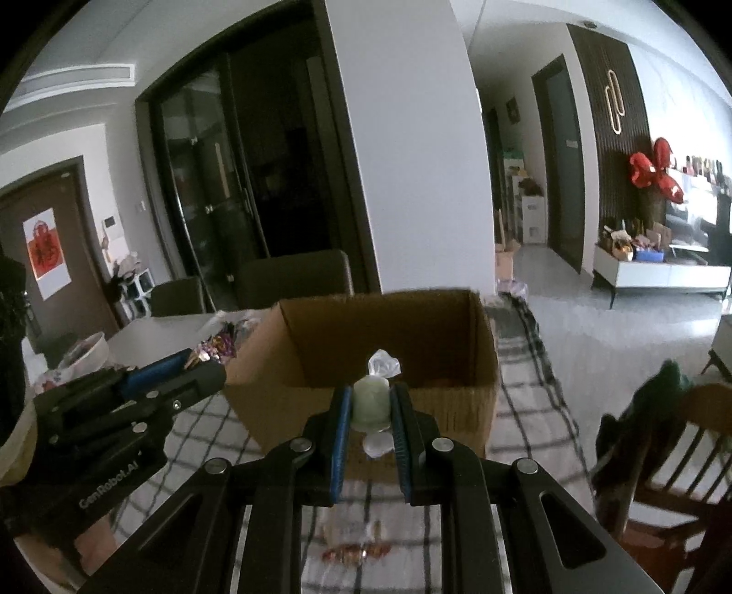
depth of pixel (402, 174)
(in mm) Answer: About 1174 millimeters from the camera.
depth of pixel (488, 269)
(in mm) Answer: About 1326 millimeters from the camera.
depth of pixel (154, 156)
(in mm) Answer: About 1376 millimeters from the camera.
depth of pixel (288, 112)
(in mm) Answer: About 1257 millimeters from the camera.
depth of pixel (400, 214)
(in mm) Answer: About 1273 millimeters from the camera.
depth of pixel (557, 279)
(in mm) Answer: About 2118 millimeters from the camera.
